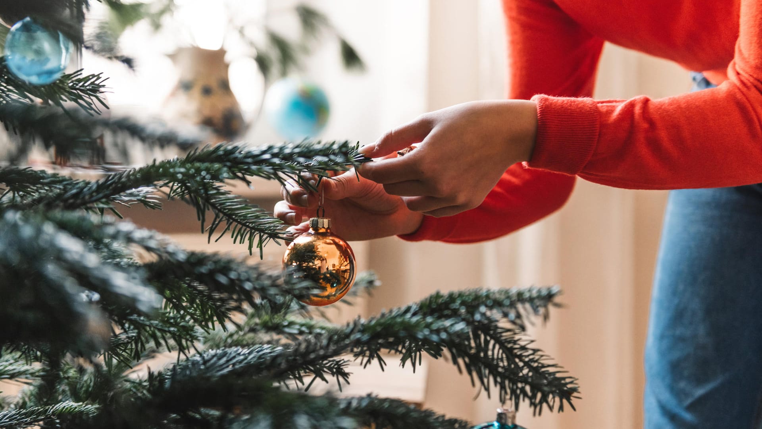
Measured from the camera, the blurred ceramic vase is 1.420m away.
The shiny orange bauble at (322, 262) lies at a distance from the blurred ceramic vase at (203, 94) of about 0.835m.
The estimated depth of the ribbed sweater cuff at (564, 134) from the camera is 0.721m.
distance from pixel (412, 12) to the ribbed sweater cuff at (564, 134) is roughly 0.822m
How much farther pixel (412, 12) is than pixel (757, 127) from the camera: 0.757m.
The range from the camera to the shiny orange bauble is 0.673m.
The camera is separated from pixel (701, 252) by 1.026m.
